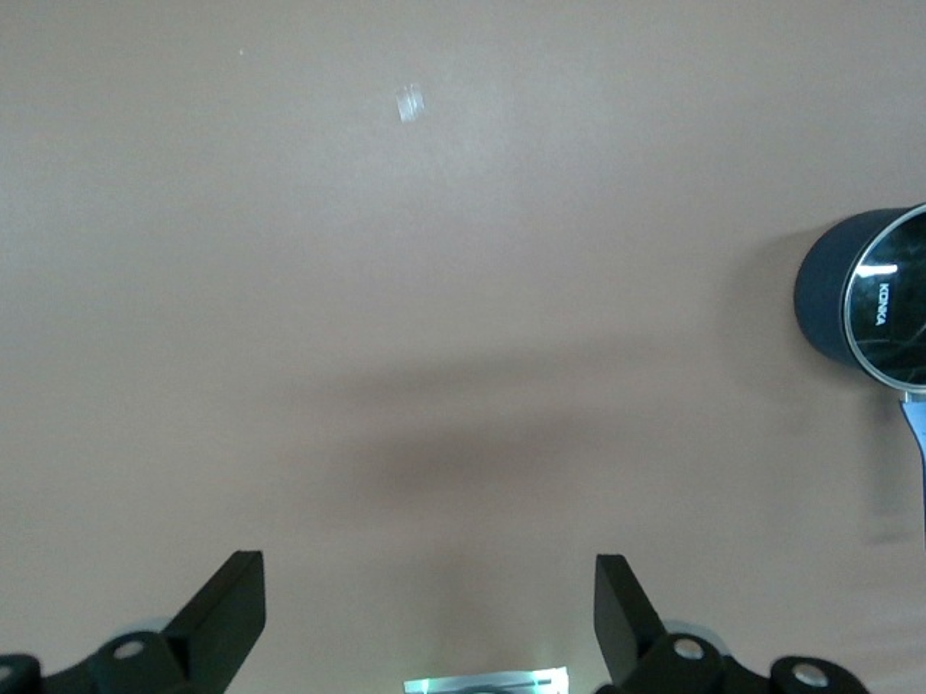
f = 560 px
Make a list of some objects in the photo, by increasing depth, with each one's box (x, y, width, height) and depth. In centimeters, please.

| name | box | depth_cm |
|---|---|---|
| clear plastic piece | [396, 84, 28, 39] | 52.3 |
| dark blue electric pot | [794, 204, 132, 189] | 52.8 |

